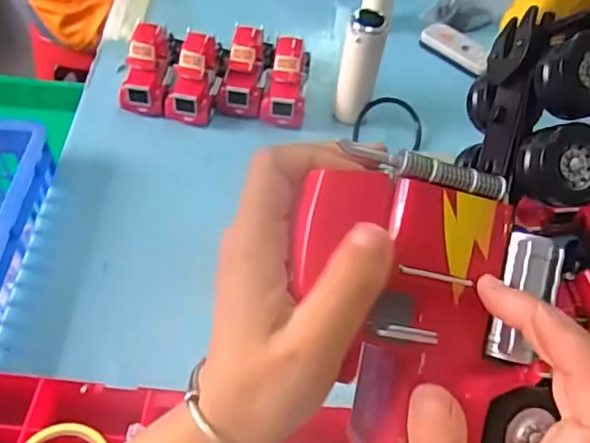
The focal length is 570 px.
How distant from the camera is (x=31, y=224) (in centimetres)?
87.6

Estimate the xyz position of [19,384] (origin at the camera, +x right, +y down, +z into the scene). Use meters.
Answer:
(-0.303, 0.179, 0.628)

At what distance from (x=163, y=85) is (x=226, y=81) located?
113 millimetres

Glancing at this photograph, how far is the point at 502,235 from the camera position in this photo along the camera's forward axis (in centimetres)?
22.5

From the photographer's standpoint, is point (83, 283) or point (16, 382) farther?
point (83, 283)

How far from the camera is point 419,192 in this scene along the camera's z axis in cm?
21.7

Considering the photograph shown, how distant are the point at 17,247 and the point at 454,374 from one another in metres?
0.751

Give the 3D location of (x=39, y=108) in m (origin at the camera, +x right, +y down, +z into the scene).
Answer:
(-0.628, -0.277, 1.407)

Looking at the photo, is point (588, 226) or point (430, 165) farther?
point (588, 226)

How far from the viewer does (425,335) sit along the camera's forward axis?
20.9cm

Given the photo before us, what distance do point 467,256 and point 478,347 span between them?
3.6 cm

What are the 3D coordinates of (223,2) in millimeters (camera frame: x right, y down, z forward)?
(-157, -479, 1251)

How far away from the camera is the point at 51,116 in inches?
56.14

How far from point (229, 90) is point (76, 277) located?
0.407 m

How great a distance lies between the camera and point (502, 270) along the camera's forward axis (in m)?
0.225

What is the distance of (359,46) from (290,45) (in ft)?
0.518

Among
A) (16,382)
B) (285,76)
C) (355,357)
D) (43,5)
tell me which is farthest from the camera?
(43,5)

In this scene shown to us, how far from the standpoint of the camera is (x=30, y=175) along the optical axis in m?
0.827

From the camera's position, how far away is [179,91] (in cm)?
98.0

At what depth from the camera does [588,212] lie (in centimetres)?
88.7

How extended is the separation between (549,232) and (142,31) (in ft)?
2.502

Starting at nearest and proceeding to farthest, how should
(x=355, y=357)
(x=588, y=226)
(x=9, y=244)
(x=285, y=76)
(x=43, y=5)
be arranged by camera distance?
(x=355, y=357) < (x=9, y=244) < (x=588, y=226) < (x=285, y=76) < (x=43, y=5)
